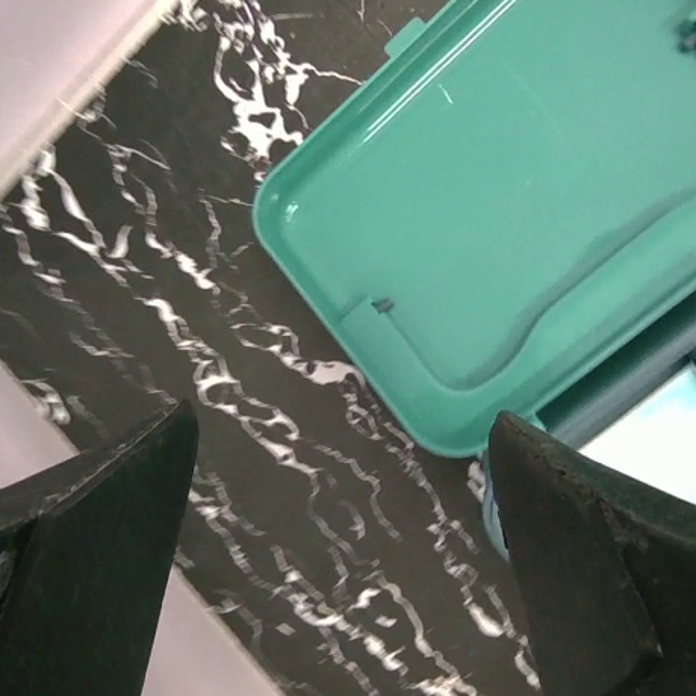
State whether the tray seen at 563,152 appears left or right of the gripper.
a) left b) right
b)
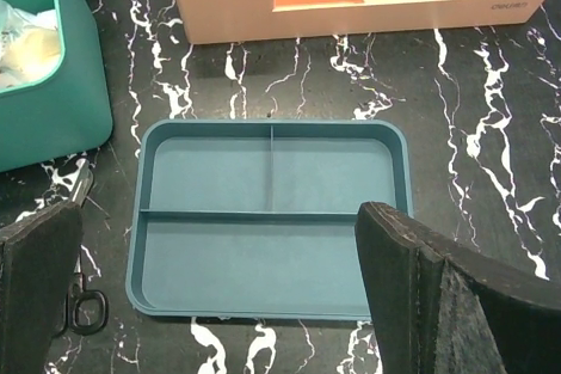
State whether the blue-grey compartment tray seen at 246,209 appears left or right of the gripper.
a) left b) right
b)
